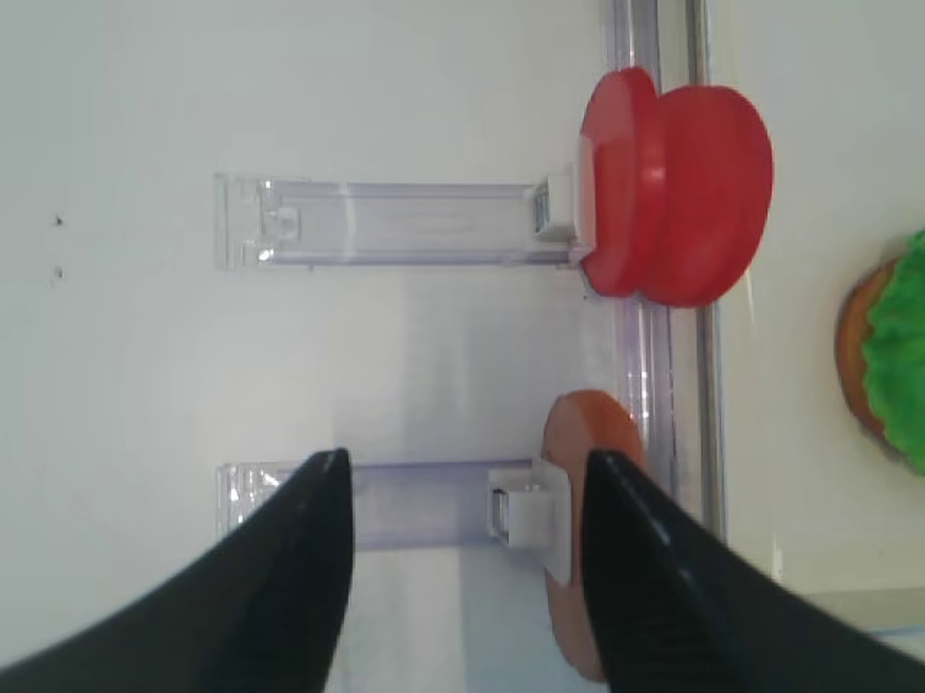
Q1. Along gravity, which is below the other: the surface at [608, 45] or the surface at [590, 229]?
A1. It's the surface at [608, 45].

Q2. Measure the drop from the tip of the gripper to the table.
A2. The drop is 0.173 meters.

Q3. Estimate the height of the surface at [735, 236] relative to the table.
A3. It's 0.079 meters up.

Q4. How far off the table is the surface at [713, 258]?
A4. It's 0.070 meters up.

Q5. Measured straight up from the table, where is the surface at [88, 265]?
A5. It's 0.000 meters up.

